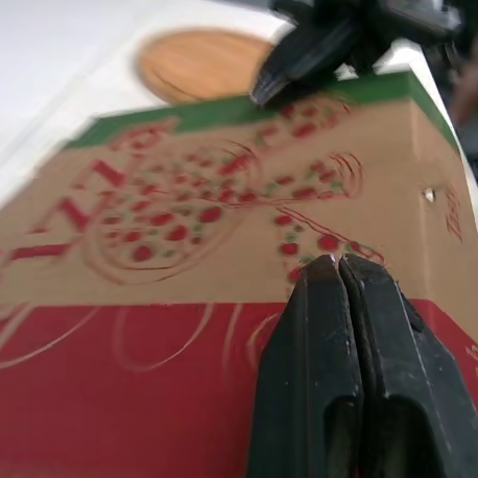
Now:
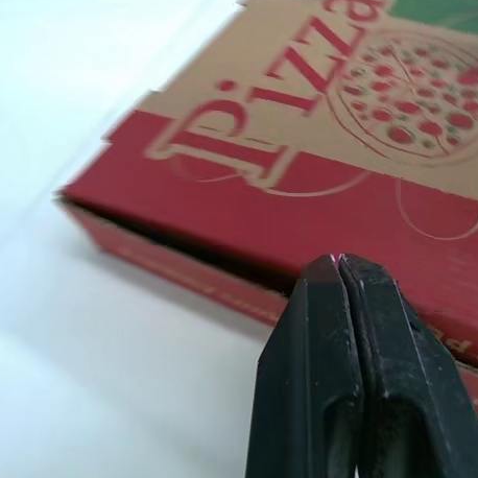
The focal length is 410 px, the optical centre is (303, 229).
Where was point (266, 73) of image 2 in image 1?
[33, 230]
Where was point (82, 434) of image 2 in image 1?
out of view
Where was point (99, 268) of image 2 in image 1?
out of view
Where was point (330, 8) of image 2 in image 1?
[116, 148]
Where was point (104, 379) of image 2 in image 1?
out of view
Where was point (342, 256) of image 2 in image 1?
on the gripper
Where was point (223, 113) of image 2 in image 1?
out of view
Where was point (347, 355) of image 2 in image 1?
on the gripper
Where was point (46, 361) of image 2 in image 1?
out of view
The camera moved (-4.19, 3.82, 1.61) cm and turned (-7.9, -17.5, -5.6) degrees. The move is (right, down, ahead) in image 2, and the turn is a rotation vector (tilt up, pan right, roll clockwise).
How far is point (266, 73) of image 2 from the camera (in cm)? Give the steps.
Match in image 1: (33, 230)
Lens distortion: small
With the camera's turn undone = (33, 230) rotated by (7.9, 17.5, 5.6) degrees = (188, 159)
Shift in y = 159 − 73 = 86 px
Pixels from centre = 159 − 229 = -70 px
Depth = (focal length × move down − pixels from centre × move ahead) / shift = (410 × 3.82 − (-70) × 1.61) / 86 = (1566.2 − (-112.7)) / 86 = 1678.9 / 86 = 19.5 cm
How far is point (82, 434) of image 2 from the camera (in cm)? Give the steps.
Match in image 1: out of view, so can't triangulate
Estimated depth ≈ 14.7 cm
